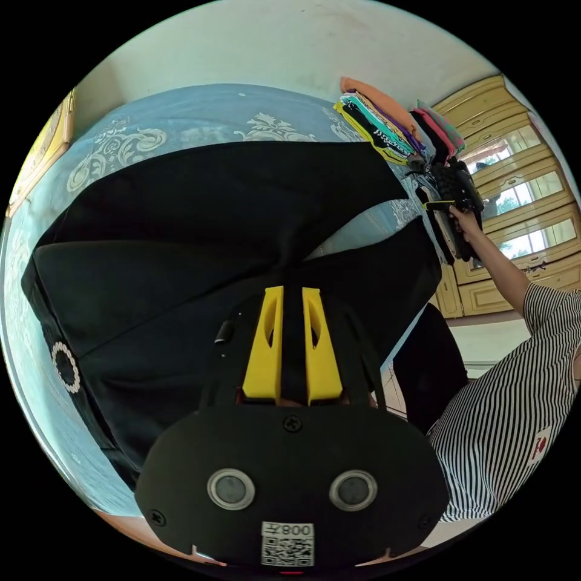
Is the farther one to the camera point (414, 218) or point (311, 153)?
point (414, 218)

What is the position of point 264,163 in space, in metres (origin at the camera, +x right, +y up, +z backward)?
(-0.067, 0.306, -0.319)

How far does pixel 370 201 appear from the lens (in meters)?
0.463

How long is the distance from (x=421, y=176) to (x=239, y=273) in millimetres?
952

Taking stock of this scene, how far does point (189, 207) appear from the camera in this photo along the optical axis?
238 mm

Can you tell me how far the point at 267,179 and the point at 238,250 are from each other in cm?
18.7

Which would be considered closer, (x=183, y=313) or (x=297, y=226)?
(x=183, y=313)

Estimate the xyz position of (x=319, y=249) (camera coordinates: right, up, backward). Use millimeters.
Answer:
(54, 97, -343)

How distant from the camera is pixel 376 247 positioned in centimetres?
42.2

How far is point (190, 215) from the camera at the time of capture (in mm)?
238

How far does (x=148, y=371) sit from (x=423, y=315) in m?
0.772

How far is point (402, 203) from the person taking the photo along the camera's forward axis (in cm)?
58.1

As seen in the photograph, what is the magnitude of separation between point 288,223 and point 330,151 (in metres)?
0.378

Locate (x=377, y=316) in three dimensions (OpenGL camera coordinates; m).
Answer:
(0.199, -0.046, -0.372)

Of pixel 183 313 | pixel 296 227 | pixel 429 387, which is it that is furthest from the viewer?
pixel 429 387

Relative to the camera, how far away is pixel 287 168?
344 mm

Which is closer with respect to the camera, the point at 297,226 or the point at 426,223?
the point at 297,226

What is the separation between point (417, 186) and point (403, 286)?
1.976 ft

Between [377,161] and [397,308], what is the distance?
0.658 m

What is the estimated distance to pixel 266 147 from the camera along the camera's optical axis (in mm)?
332

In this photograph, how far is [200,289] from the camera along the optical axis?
0.231m

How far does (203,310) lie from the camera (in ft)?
0.753

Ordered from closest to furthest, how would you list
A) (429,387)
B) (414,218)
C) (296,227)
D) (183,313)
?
(183,313) → (296,227) → (429,387) → (414,218)
